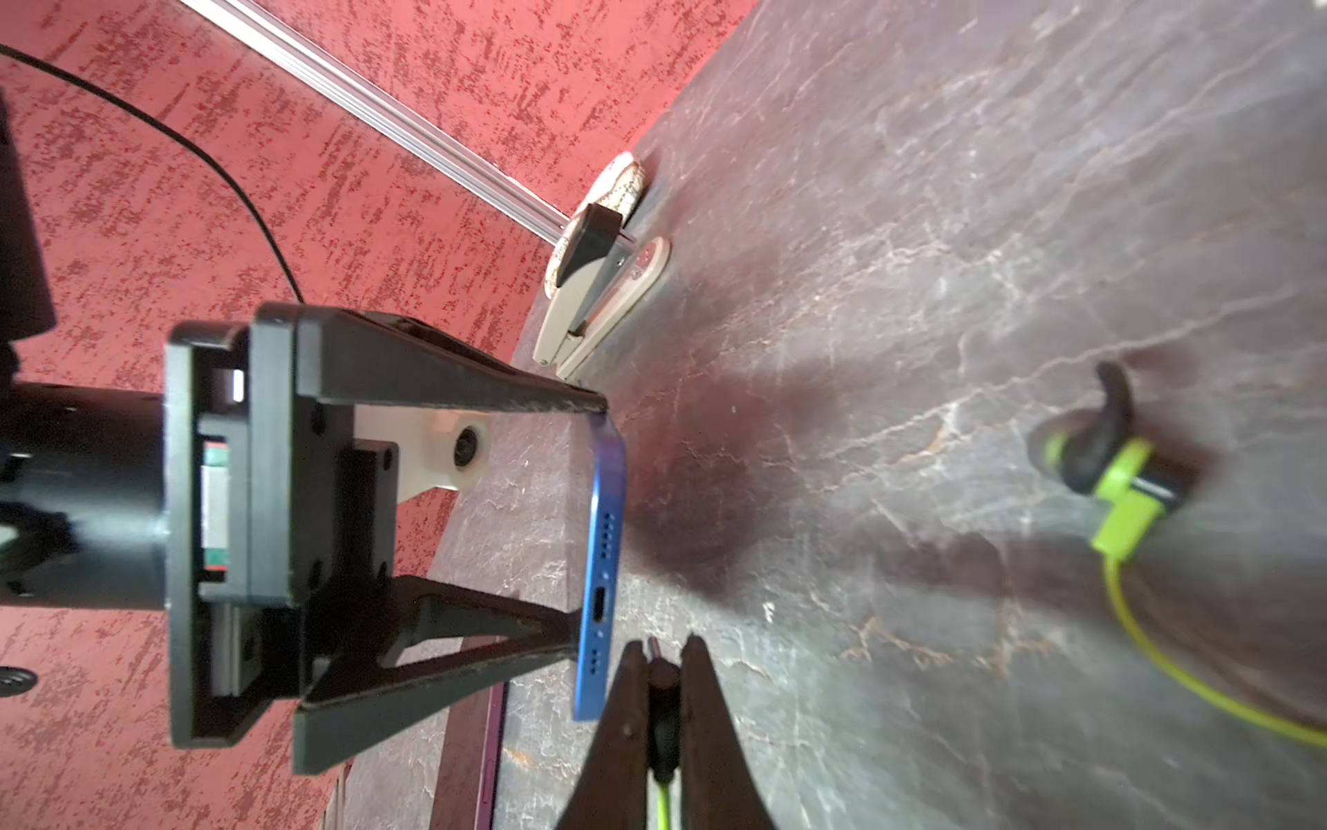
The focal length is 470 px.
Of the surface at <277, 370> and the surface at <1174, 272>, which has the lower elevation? surface at <1174, 272>
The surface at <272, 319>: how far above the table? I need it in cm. 15.1
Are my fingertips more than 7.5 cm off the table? no
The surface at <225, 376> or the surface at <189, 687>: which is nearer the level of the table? surface at <189, 687>
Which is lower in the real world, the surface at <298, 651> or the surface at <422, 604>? surface at <422, 604>
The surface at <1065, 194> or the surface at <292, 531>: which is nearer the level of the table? surface at <1065, 194>
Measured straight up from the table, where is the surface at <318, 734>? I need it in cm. 10.4
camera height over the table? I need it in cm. 12.3
